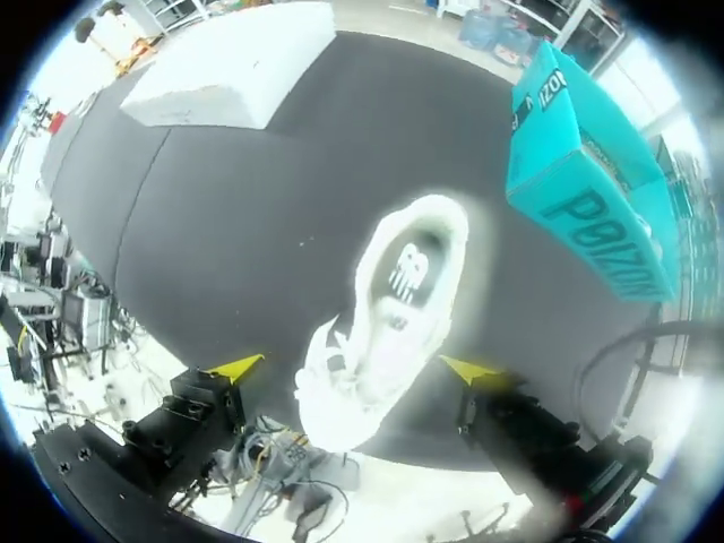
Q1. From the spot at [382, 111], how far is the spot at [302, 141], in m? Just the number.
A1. 0.124

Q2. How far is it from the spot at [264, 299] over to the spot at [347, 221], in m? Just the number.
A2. 0.139

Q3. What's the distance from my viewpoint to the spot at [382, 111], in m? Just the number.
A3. 0.286

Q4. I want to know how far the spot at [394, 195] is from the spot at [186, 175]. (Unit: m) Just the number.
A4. 0.331

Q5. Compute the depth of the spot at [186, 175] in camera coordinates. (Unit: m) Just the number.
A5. 0.296

